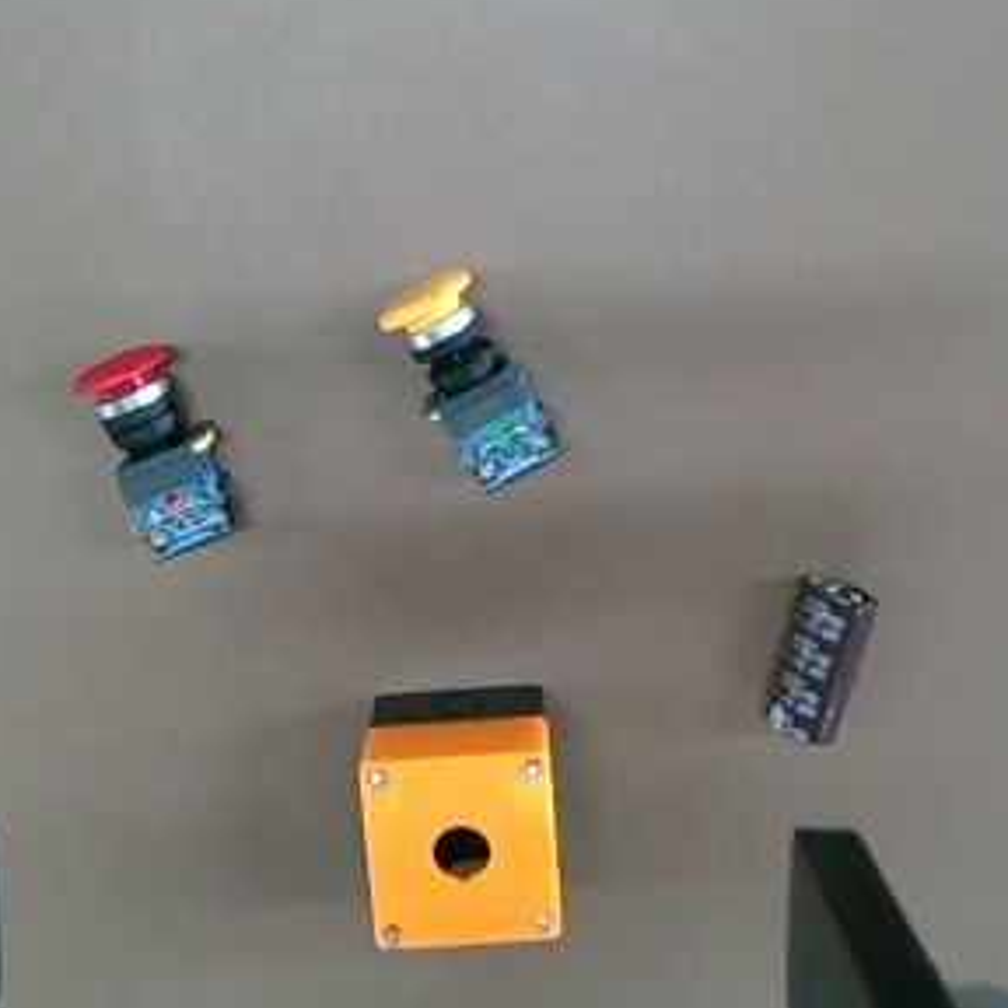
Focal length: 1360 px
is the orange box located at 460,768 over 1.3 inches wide Yes
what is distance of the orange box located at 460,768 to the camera Close to 50.4 centimeters.
